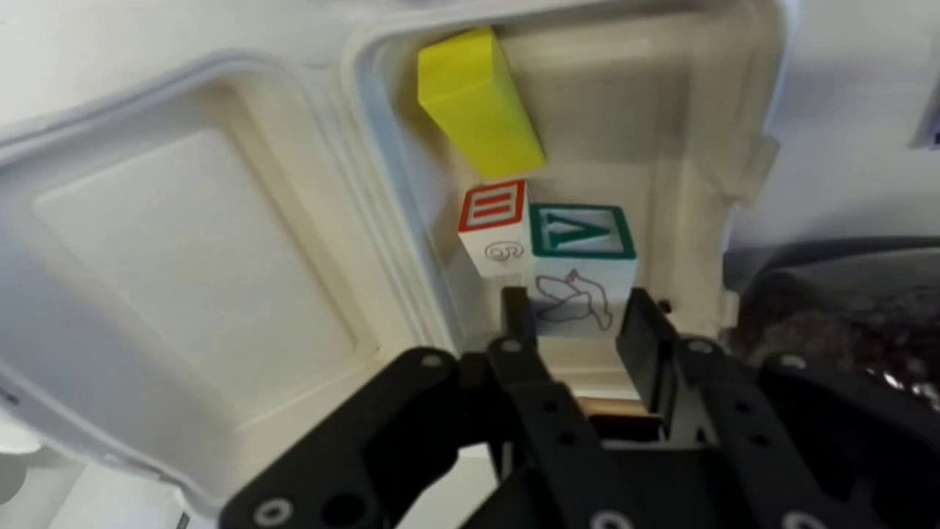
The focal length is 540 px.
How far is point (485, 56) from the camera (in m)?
0.188
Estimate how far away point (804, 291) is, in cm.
23.8
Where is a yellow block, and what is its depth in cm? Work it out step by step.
Position in the image: (468, 98)
Opposite edges: (438, 125), (516, 92)
Size in the image = sqrt((516 - 438)**2 + (125 - 92)**2) = 85 px
Real size ~ 3.2 cm
Distance from the camera = focal length * real size / size in the image = 540 * 3.2 / 85 = 20.3 cm
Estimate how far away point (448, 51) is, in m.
0.195
